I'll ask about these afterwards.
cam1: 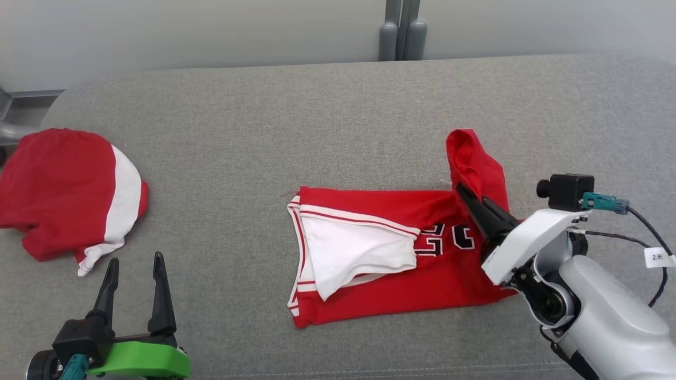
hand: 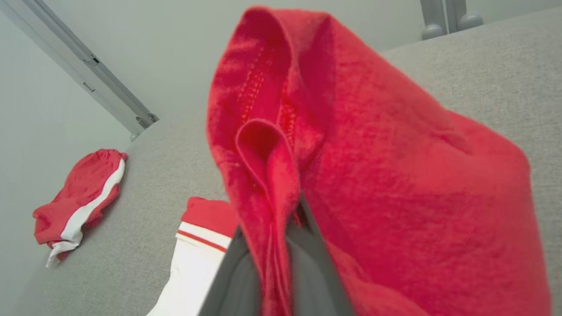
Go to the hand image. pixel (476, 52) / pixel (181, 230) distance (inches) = 13.4
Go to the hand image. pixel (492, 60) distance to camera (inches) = 11.2
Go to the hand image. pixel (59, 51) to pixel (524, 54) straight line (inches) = 43.4
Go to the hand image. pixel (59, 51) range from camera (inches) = 34.4
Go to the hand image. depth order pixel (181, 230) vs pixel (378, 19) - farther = pixel (378, 19)
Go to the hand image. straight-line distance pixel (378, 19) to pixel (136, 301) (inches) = 25.8
